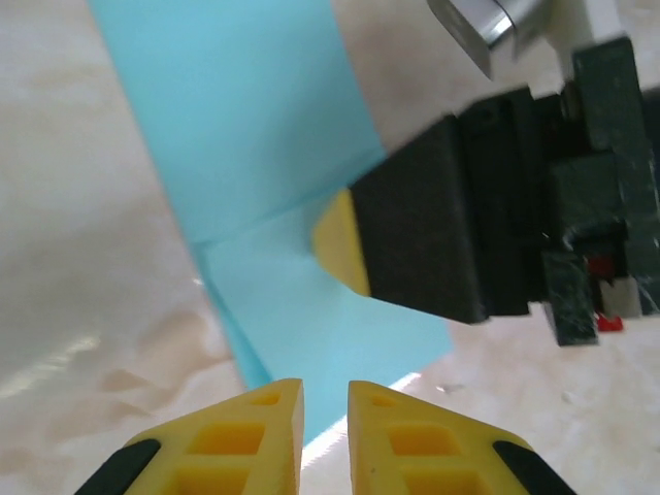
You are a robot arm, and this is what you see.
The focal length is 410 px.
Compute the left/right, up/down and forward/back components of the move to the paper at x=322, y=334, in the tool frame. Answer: 0.1 inches left, 1.3 inches down and 2.6 inches forward
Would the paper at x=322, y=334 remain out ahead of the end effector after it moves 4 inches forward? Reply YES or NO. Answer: NO
